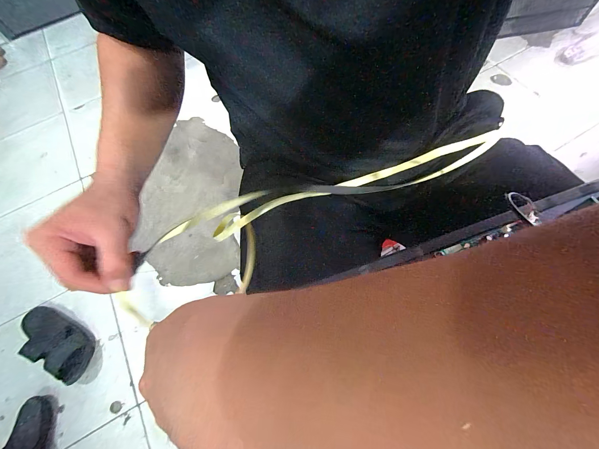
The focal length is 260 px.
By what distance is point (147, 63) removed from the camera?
33.6cm

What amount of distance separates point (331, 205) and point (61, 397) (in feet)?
2.832

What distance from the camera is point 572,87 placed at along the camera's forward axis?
1.065 metres

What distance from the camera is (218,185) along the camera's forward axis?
931mm

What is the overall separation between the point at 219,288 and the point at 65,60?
54.91 inches

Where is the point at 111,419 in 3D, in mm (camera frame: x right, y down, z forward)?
(-467, 484, 645)

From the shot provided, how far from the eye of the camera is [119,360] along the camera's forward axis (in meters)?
0.699

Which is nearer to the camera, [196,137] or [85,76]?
[196,137]

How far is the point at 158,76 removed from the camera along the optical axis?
1.134ft

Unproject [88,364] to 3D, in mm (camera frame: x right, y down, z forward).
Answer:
(-553, 368, 680)

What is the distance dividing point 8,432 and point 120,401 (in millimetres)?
254

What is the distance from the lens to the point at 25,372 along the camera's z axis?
27.41 inches

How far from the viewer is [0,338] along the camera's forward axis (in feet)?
2.506

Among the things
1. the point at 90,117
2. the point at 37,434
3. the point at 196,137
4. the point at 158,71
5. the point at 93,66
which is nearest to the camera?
the point at 158,71

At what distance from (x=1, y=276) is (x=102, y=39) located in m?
1.023

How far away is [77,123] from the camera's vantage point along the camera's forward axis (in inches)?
44.63

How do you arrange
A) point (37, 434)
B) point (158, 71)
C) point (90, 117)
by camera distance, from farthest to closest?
point (90, 117) > point (37, 434) > point (158, 71)

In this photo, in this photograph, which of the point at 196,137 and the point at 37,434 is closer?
the point at 37,434

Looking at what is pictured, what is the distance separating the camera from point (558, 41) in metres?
1.043

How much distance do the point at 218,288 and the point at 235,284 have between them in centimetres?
5.2

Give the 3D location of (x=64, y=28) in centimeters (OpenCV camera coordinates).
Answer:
(-117.2, -97.8, 129.5)

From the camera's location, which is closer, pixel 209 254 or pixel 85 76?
pixel 209 254

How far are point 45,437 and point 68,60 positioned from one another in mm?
1527
